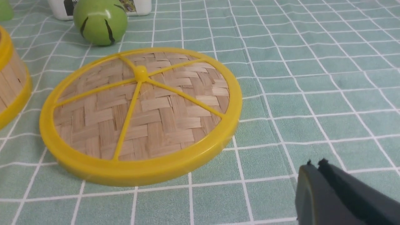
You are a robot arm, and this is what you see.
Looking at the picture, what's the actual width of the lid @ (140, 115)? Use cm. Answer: about 20 cm
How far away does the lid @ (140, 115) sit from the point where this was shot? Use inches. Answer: about 11 in
